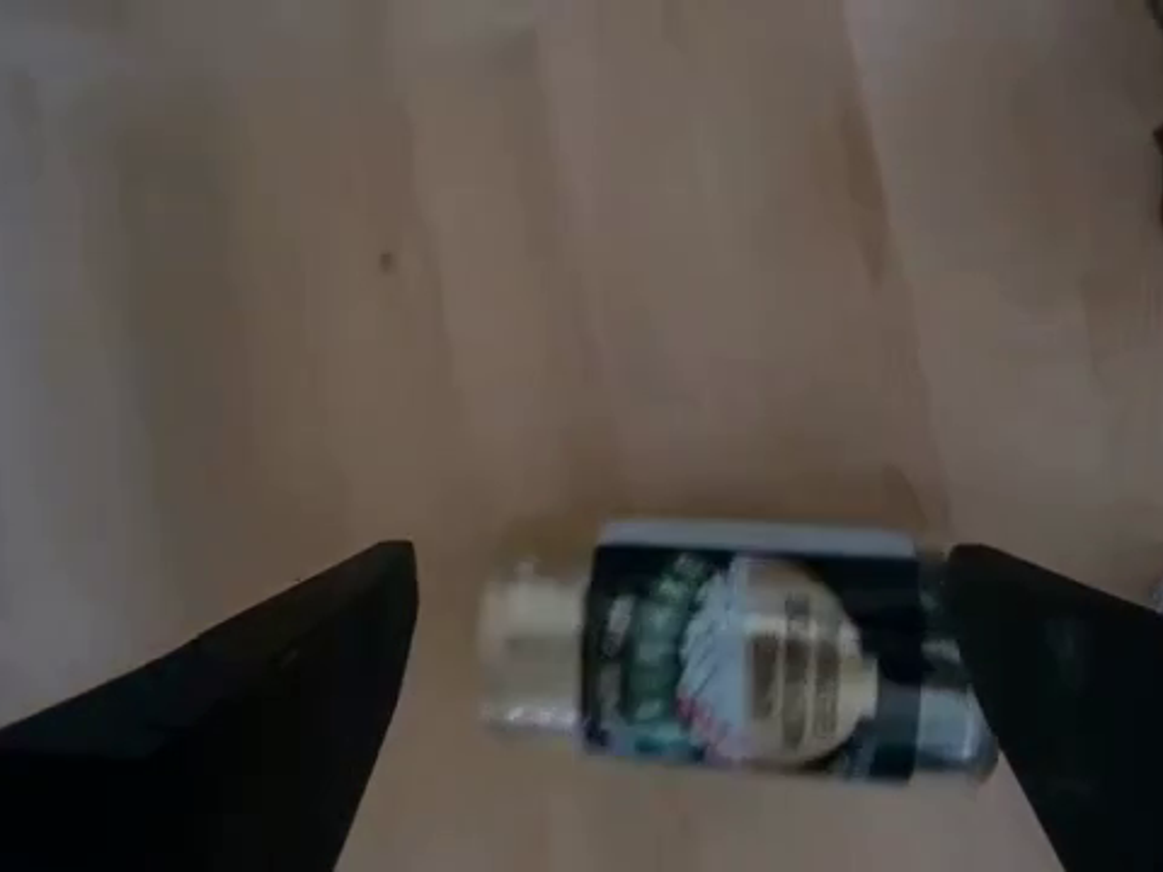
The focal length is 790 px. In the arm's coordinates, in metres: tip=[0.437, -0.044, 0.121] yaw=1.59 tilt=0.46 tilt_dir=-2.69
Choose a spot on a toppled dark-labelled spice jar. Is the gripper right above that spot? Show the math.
Toppled dark-labelled spice jar: at (737, 652)
Where the gripper would land: (723, 548)
Gap right in the picture ≈ 0.004 m
Gap up in the picture ≈ -0.021 m
Picture right, in the arm's axes = (cos(yaw), sin(yaw)) = (cos(1.59), sin(1.59)) = (-0.019, 1.000)
Picture up, in the arm's axes = (-sin(yaw), cos(yaw)) = (-1.000, -0.019)
Move = gap right × picture right + gap up × picture up = 0.004 × (-0.019, 1.000) + (-0.021) × (-1.000, -0.019) = (0.021, 0.004) m
New position = tip + move = (0.437, -0.044) + (0.021, 0.004) = (0.458, -0.040) m
Distance to move = √(0.021² + 0.004²) = 0.021 m
Lined up (within 0.02 m)? 0.021 ≥ 0.02, so no
